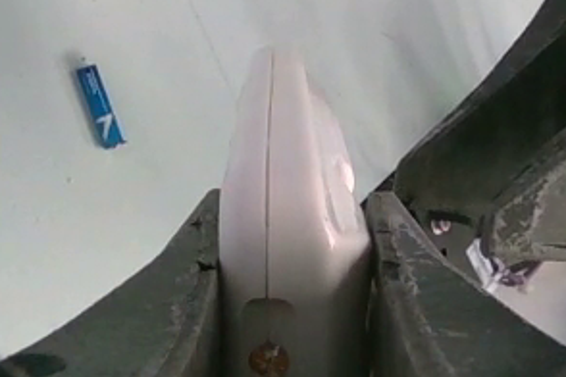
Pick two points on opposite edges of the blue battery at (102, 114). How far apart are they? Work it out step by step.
Actual size ≈ 4.3 cm
Edges: (85, 64), (113, 146)
Size in pixels = √((113 − 85)² + (146 − 64)²) = 87 px
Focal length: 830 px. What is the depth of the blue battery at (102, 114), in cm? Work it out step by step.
Distance = focal length × actual size / size in pixels = 830 × 4.3 / 87 = 41.0 cm
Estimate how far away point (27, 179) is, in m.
0.386
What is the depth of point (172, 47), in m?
0.453
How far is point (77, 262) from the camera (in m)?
0.399
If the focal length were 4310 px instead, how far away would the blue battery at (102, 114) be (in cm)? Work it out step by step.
Distance = focal length × actual size / size in pixels = 4310 × 4.3 / 87 = 213.0 cm
